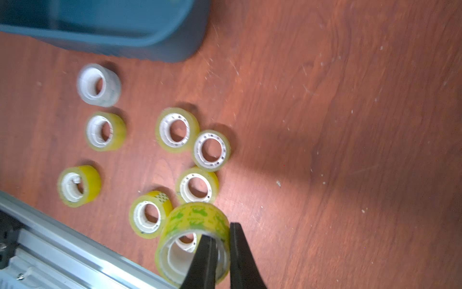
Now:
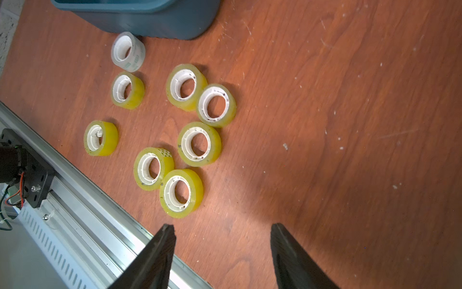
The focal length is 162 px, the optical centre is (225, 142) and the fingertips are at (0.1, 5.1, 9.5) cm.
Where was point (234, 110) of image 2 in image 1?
[229, 151]
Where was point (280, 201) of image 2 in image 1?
[277, 230]
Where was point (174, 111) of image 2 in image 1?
[165, 152]
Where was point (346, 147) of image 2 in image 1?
[328, 181]
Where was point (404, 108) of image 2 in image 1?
[368, 149]
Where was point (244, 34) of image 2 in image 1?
[232, 74]
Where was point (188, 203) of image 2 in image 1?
[195, 240]
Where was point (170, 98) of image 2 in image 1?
[161, 142]
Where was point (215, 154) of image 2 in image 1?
[215, 195]
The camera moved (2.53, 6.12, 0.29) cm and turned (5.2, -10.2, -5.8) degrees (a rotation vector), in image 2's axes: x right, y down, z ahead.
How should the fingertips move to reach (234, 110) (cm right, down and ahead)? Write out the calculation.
Match in image 1: (229, 151)
Lens distortion: small
Without the rotation = (229, 151) rotated by (-5.2, 10.2, 5.8) degrees = (257, 168)
Disparity in y = 168 - 110 = 58 px
Pixels from centre = 168 - 142 = 26 px
Depth = (focal length × move down - pixels from centre × move ahead) / disparity = (162 × 6.12 - 26 × 0.29) / 58 = (991.44 - 7.54) / 58 = 983.9 / 58 = 17.0 cm
Right of the camera = (x - centre x) × depth / focal length = (234 - 225) × 17.0 / 162 = 0.9 cm
Down from the camera = (y - centre y) × depth / focal length = (110 - 142) × 17.0 / 162 = -3.4 cm
Offset = (right, down, depth) - fingertips = (0.9, -3.4, 17.0) - (0.1, 5.1, 9.5) = (0.8, -8.5, 7.5) cm
Would closing now pinch that exact spot? no
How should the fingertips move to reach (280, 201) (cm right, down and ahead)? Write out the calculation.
Match in image 1: (277, 230)
Lens distortion: small
Without the rotation = (277, 230) rotated by (-5.2, 10.2, 5.8) degrees = (304, 265)
Disparity in y = 265 - 201 = 64 px
Pixels from centre = 265 - 142 = 123 px
Depth = (focal length × move down - pixels from centre × move ahead) / disparity = (162 × 6.12 - 123 × 0.29) / 64 = (991.44 - 35.67) / 64 = 955.77 / 64 = 14.9 cm
Right of the camera ≈ 5.1 cm
Down from the camera ≈ 5.0 cm
Offset = (right, down, depth) - fingertips = (5.1, 5.0, 14.9) - (0.1, 5.1, 9.5) = (5.0, -0.1, 5.4) cm
Would closing now pinch that exact spot? no
